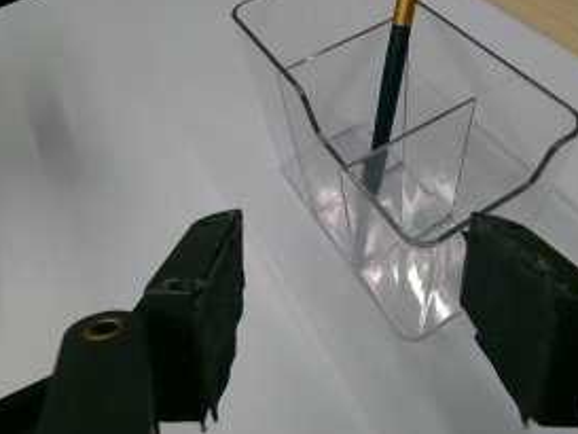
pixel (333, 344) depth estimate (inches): 8.2
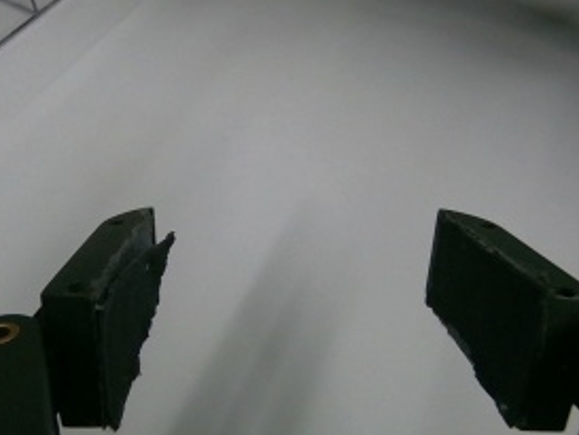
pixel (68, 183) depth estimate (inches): 7.5
